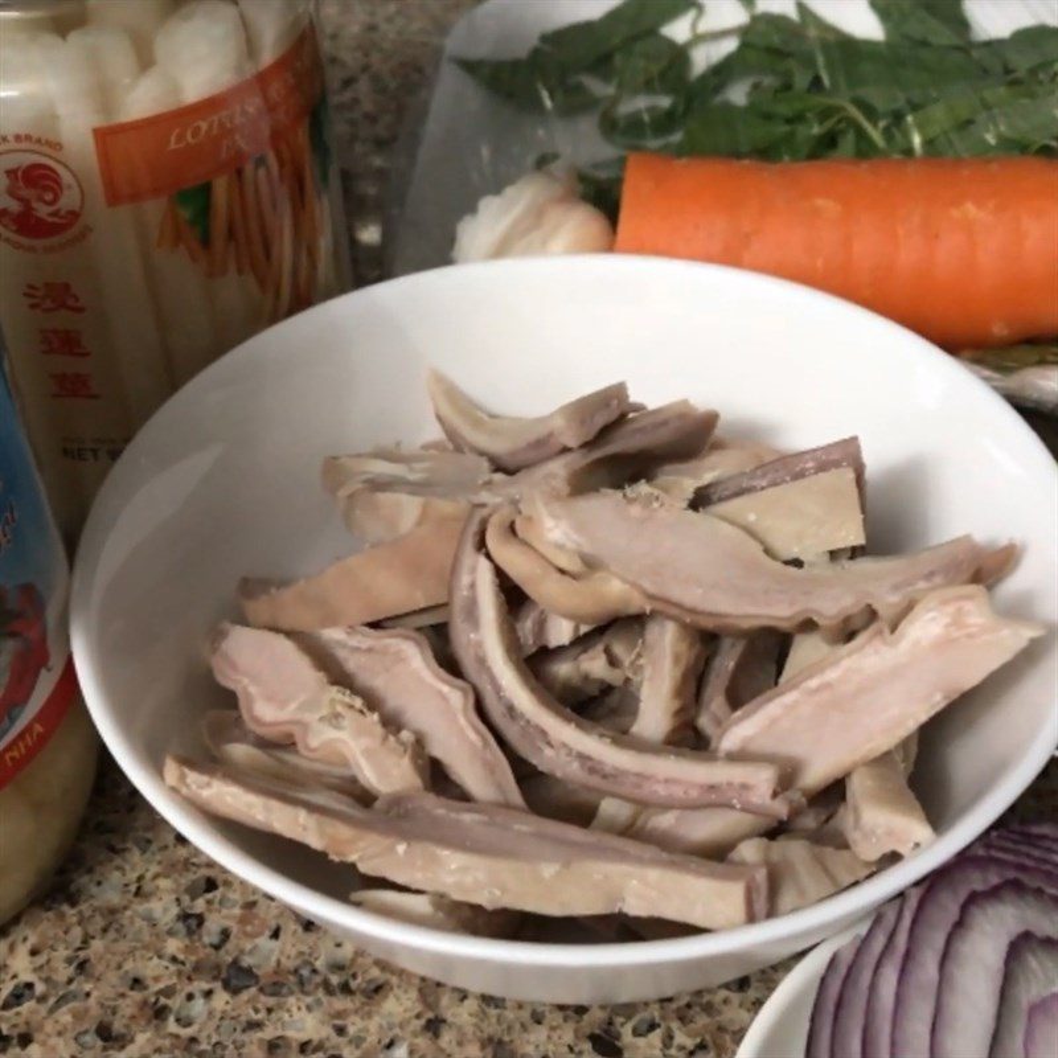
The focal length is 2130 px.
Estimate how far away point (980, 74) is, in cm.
58.9
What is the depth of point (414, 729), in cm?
41.6
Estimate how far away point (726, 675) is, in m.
0.420
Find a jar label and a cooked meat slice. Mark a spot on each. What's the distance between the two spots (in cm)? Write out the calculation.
Jar label: at (210, 128), depth ≈ 43.6 cm
Cooked meat slice: at (482, 852), depth ≈ 38.5 cm
Difference in the image plane ≈ 15.1 cm
Depth difference = 43.6 - 38.5 = 5.1 cm
Distance = sqrt(difference in the image plane^2 + depth difference^2) = sqrt(15.1^2 + 5.1^2) = 15.9 cm
